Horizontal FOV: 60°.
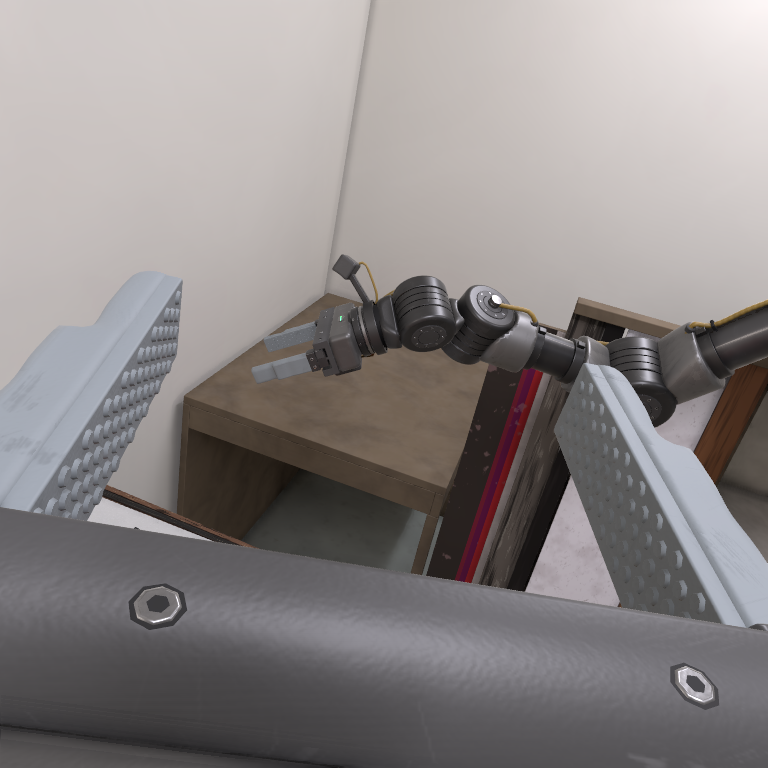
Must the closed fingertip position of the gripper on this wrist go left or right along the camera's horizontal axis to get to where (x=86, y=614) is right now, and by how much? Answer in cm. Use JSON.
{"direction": "left", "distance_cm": 2.4}

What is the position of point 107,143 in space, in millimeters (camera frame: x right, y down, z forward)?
(-431, -375, 1034)

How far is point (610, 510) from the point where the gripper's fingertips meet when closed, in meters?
0.059

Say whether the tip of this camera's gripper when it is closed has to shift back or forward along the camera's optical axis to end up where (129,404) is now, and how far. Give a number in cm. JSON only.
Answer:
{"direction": "back", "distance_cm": 3.6}

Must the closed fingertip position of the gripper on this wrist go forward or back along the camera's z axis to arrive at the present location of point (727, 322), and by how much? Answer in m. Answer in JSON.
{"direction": "forward", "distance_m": 0.653}

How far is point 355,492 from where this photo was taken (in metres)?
2.444

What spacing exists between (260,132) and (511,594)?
1561mm

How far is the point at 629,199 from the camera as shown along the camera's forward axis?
6.051 ft

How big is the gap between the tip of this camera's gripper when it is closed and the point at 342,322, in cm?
67.7

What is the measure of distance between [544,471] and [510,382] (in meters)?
0.180

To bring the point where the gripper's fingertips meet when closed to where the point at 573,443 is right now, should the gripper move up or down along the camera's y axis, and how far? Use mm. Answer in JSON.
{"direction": "down", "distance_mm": 19}

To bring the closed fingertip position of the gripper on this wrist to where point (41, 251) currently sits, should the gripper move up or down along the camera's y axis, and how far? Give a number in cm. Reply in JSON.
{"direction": "up", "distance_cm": 18.9}

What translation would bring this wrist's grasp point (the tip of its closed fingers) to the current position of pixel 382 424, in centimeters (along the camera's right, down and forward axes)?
(-0.3, 10.0, 138.5)

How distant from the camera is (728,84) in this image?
167.1cm

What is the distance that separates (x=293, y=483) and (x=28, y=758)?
7.937ft

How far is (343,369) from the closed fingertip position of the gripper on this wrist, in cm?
65.7

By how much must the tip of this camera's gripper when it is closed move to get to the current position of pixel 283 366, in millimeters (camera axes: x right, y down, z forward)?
(-121, -15, 653)

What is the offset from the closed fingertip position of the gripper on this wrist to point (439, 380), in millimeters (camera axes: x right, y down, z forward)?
(151, -4, 1646)

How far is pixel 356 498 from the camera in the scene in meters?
2.414

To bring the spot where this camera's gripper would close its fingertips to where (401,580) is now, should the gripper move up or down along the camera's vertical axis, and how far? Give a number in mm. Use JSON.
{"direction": "down", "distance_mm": 25}
